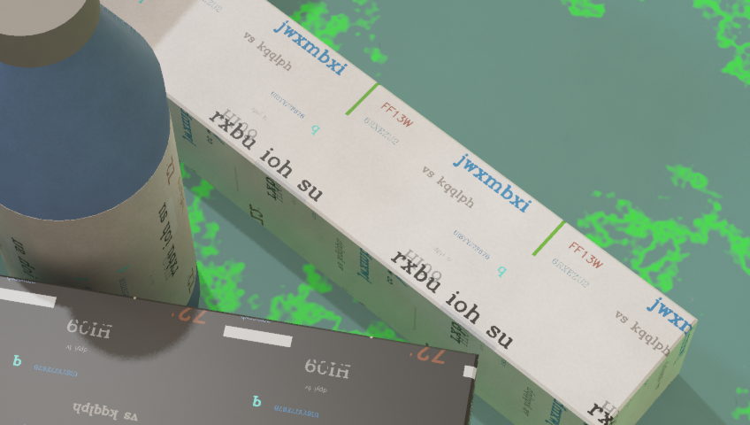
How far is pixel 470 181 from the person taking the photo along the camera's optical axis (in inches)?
21.47

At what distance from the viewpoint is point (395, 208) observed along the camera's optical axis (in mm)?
541

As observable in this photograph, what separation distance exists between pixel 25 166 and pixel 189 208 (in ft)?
0.436

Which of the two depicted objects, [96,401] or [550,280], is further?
[550,280]

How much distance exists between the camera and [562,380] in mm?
517

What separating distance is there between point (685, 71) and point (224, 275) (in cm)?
16.0

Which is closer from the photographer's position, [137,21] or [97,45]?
[97,45]

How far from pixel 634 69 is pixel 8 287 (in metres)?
0.223

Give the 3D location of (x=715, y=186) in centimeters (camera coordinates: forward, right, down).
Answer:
(58.9, 10.4, -0.8)

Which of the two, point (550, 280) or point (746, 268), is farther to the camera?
point (746, 268)

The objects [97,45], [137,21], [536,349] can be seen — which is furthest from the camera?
[137,21]

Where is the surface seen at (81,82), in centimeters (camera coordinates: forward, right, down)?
(44.3, -6.7, -3.0)

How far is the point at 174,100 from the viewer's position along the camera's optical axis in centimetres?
55.8

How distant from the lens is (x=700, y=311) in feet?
1.867

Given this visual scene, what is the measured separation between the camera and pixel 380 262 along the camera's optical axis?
53.4 centimetres

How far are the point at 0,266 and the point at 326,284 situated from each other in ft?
0.321

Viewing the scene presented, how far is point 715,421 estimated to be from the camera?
55.3 centimetres

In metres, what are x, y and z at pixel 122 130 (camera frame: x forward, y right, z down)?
(0.457, -0.060, -0.019)

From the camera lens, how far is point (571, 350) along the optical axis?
20.52 inches

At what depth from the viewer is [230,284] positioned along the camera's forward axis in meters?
0.573

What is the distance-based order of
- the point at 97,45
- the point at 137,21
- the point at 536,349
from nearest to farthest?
the point at 97,45 < the point at 536,349 < the point at 137,21

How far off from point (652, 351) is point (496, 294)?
0.045 m

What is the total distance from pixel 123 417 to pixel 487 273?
0.117 meters
